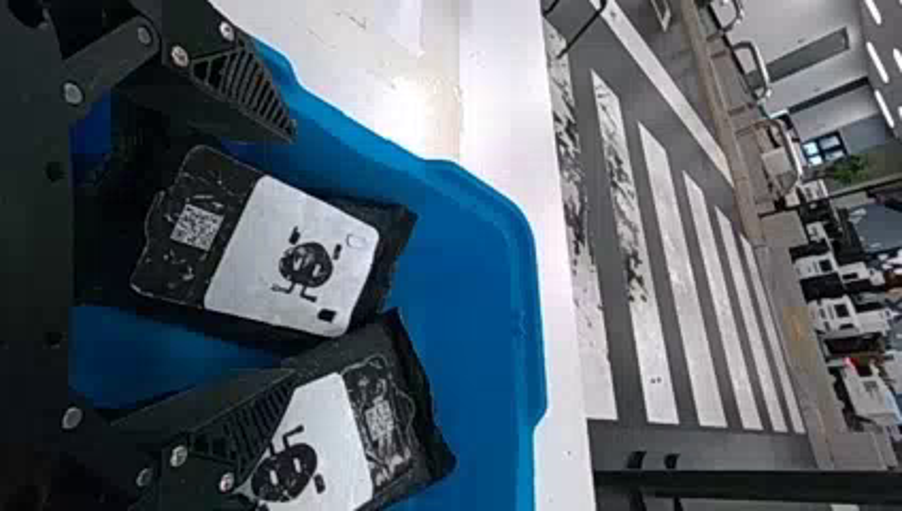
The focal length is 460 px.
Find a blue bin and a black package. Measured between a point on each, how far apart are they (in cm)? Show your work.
Blue bin: at (464, 292), depth ≈ 27.5 cm
Black package: at (243, 250), depth ≈ 17.9 cm
Gap in the image plane ≈ 9.1 cm
Depth gap = 27.5 − 17.9 = 9.6 cm
Distance = √(gap in the image plane² + depth gap²) = √(9.1² + 9.6²) = 13.2 cm
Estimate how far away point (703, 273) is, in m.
3.654
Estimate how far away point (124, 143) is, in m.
0.151
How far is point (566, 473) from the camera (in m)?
0.363
